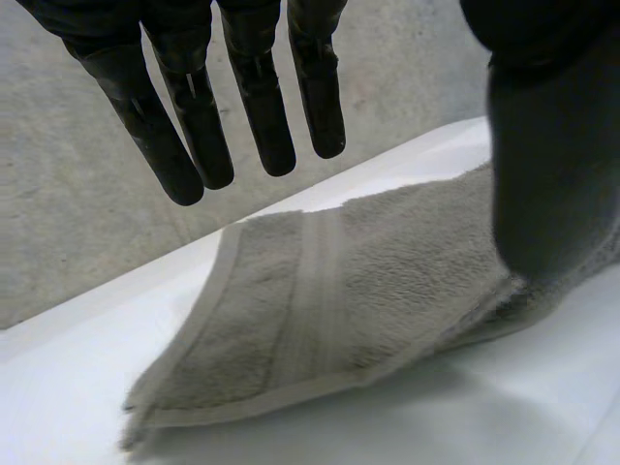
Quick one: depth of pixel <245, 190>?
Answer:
Somewhere near 0.631 meters.
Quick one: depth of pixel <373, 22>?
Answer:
Somewhere near 0.763 meters.
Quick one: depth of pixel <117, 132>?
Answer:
Somewhere near 0.521 meters.
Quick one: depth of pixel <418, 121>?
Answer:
Somewhere near 0.850 meters.
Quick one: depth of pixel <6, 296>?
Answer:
Somewhere near 0.463 meters.
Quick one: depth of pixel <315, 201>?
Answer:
Somewhere near 0.577 meters.
